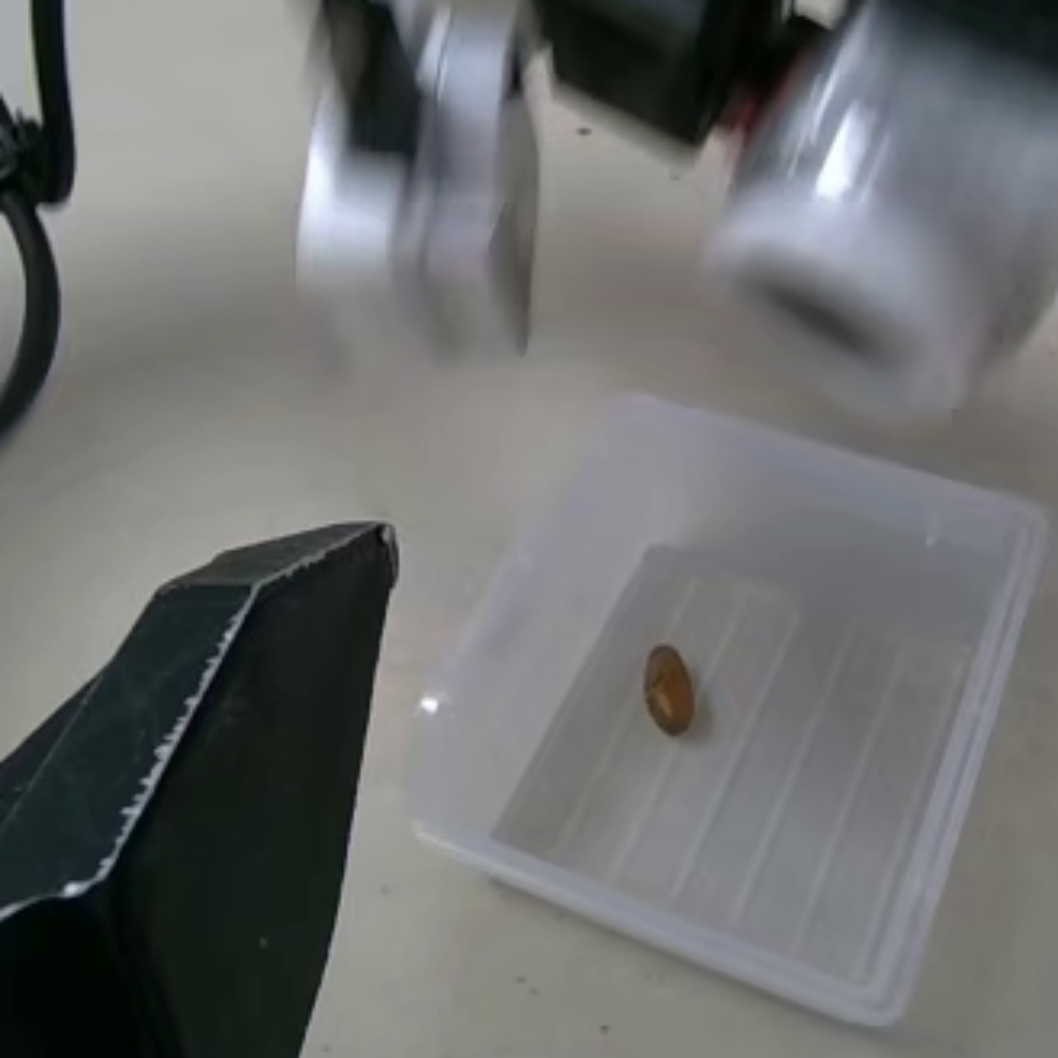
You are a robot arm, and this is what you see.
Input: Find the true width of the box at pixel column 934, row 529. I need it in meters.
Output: ~0.118 m
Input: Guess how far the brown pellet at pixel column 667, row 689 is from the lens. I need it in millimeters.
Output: ~275 mm
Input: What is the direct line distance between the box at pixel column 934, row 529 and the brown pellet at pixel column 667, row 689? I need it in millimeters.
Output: ~76 mm
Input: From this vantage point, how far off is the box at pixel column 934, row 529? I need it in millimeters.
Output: ~302 mm
